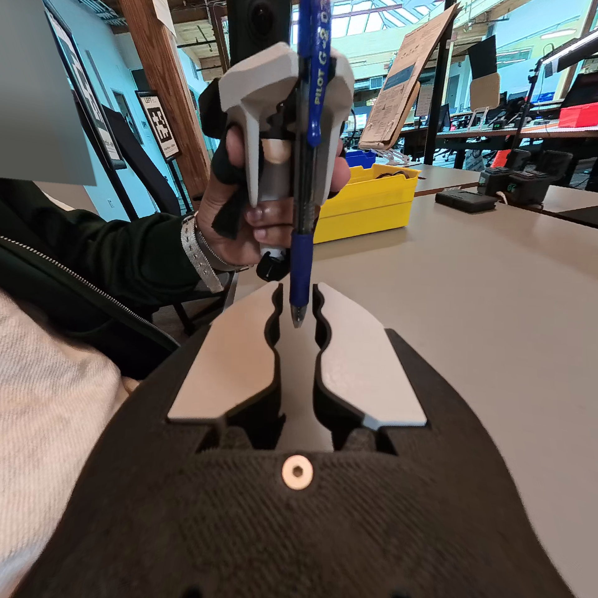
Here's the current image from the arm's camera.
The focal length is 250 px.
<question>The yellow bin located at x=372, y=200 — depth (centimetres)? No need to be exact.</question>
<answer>I'd estimate 46 cm.</answer>
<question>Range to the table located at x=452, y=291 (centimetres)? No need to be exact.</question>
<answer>It's 31 cm away.</answer>
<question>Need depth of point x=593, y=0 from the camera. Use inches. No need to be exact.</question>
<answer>Somewhere near 172 in.</answer>
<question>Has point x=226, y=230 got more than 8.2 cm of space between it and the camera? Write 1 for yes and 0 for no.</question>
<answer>1</answer>
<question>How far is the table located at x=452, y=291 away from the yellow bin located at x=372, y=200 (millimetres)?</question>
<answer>Somewhere around 235 mm.</answer>
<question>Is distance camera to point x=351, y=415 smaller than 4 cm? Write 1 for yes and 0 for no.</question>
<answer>0</answer>
